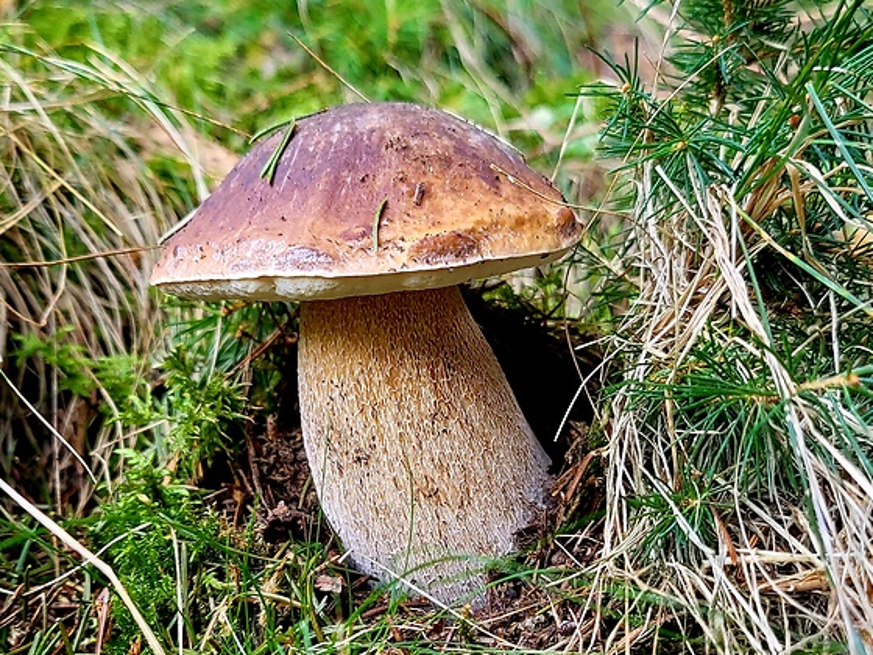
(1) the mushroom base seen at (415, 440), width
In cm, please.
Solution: 5.8
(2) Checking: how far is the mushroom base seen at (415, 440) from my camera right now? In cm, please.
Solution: 27.4
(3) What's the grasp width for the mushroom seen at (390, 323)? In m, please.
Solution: 0.108
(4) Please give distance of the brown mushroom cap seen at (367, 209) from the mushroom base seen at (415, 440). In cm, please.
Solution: 7.0
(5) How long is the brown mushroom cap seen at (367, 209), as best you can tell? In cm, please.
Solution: 9.4
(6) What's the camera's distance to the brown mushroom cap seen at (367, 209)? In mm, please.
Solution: 240
